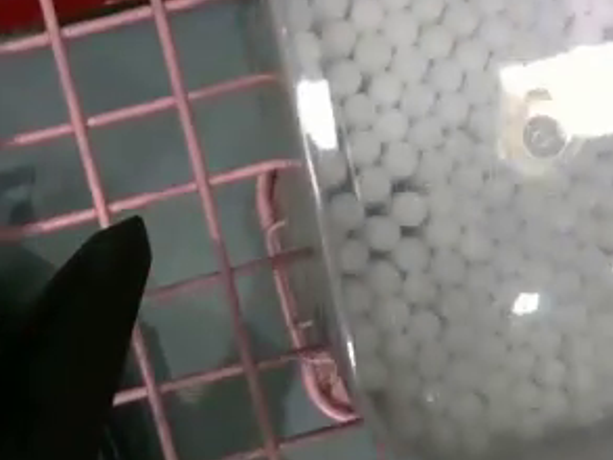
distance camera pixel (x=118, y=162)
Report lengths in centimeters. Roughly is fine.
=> 79
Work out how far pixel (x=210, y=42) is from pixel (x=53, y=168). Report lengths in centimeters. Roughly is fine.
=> 22
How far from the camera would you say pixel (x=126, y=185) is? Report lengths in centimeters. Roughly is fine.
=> 78
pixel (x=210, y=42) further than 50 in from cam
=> No.
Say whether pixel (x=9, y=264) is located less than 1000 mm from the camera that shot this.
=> Yes.
